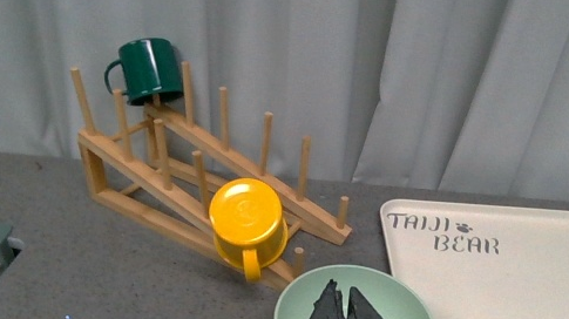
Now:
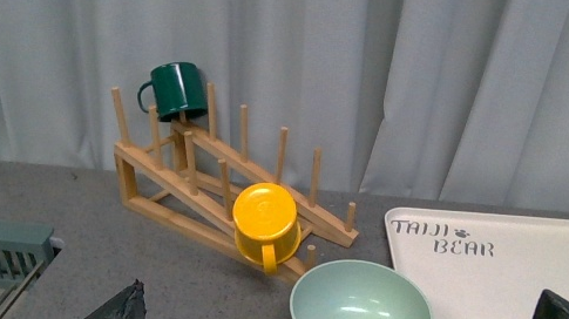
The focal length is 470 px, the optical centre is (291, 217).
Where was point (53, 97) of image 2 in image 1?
[11, 78]
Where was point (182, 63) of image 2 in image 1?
[154, 40]
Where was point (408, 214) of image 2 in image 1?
[406, 206]
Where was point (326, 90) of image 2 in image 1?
[316, 70]
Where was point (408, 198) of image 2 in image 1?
[406, 188]
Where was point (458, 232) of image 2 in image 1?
[459, 227]
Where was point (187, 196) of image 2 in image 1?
[159, 191]
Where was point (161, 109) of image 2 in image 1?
[131, 91]
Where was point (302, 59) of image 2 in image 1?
[288, 35]
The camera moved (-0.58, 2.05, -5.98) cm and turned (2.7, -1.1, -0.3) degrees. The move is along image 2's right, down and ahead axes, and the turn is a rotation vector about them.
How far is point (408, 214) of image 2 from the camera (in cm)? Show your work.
In image 1: (406, 206)
Lens distortion: small
Corrected for the turn = (406, 206) rotated by (-2.7, 1.1, 0.3) degrees = (416, 229)
Disparity in y = 229 − 214 = 15 px
Pixels from centre = 229 − 217 = 12 px
Depth = (focal length × move down − pixels from centre × move ahead) ÷ disparity = (470 × 2.05 − 12 × (-5.98)) ÷ 15 = (963.5 − (-71.76)) ÷ 15 = 1035.26 ÷ 15 = 69.0 cm
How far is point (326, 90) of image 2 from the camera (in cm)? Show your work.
In image 1: (316, 70)
Lens distortion: small
Corrected for the turn = (316, 70) rotated by (-2.7, 1.1, 0.3) degrees = (325, 94)
Disparity in y = 94 − 90 = 4 px, too small to triangulate
Depth ≈ 64.5 cm
